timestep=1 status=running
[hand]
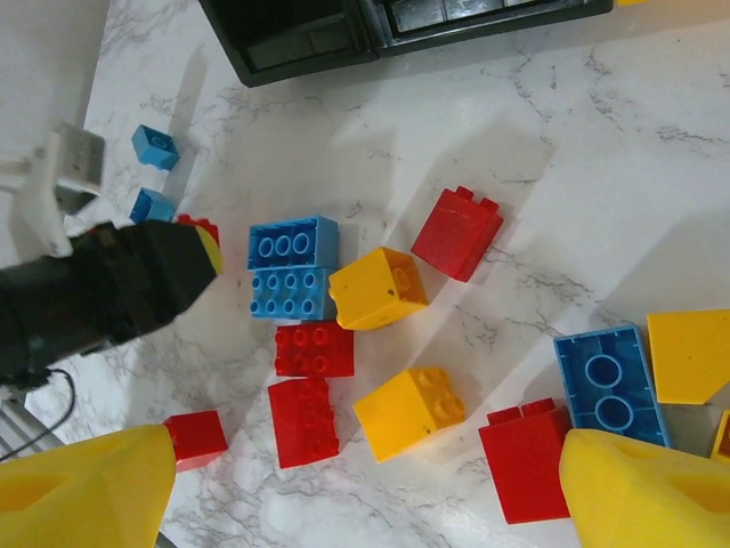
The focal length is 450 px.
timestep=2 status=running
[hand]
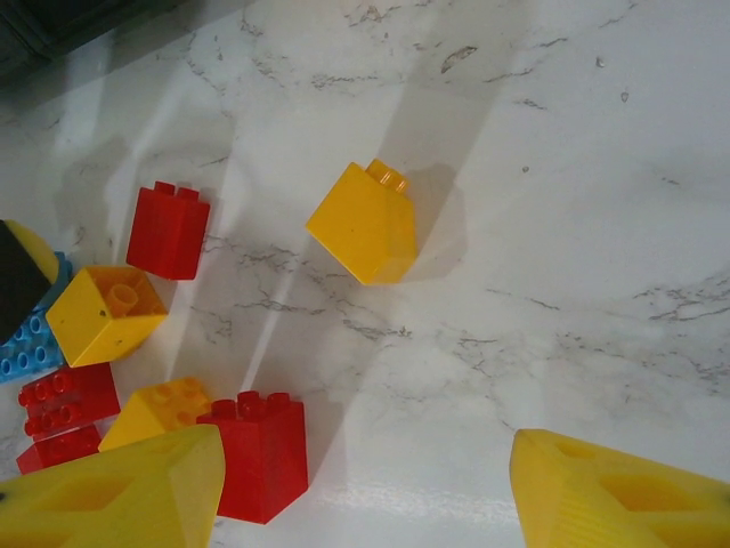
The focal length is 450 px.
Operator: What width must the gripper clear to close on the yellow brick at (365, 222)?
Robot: 4.0 cm
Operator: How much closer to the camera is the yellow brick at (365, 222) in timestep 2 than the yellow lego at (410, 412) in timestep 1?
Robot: 6.2 cm
